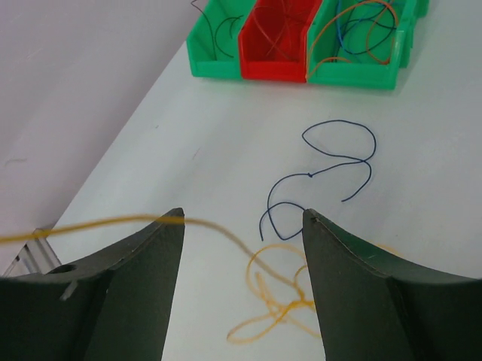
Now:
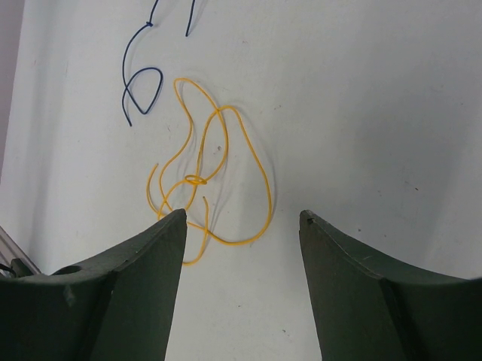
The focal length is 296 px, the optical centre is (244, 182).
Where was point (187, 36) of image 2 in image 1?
[343, 202]
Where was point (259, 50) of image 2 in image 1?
[411, 251]
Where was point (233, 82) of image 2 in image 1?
hidden
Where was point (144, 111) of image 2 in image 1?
[283, 237]
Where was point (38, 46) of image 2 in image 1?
[168, 118]
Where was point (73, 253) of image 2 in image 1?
hidden
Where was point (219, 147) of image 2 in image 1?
hidden
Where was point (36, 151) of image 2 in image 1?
[133, 204]
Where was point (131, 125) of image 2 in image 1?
[262, 240]
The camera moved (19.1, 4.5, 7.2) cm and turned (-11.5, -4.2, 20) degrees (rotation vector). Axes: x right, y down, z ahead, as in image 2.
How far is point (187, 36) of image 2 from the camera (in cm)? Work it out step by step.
Same point in image 1: (343, 202)
Lens distortion: small
Without the rotation = (343, 202) rotated by (11.5, 4.2, -20) degrees = (360, 102)
Disparity in x = 360 − 187 = 173 px
Pixels from centre = 360 − 244 = 116 px
Depth = (focal length × move right − pixels from centre × move ahead) / disparity = (296 × 19.1 − 116 × 7.2) / 173 = (5653.6 − 835.2) / 173 = 4818.4 / 173 = 27.9 cm
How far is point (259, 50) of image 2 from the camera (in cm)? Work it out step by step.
Same point in image 1: (411, 251)
Lens distortion: small
Without the rotation = (411, 251) rotated by (11.5, 4.2, -20) degrees = (443, 126)
Disparity in x = 443 − 259 = 184 px
Pixels from centre = 443 − 244 = 199 px
Depth = (focal length × move right − pixels from centre × move ahead) / disparity = (296 × 19.1 − 199 × 7.2) / 184 = (5653.6 − 1432.8) / 184 = 4220.8 / 184 = 22.9 cm
